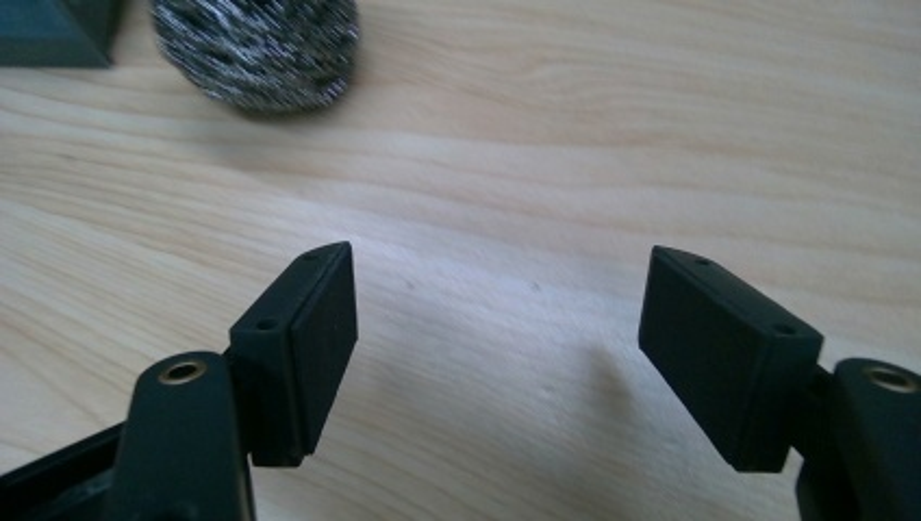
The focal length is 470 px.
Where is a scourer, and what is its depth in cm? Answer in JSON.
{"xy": [259, 48], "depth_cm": 12.8}
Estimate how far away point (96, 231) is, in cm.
13.7
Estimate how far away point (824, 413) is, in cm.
6.4
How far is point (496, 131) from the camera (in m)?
0.153
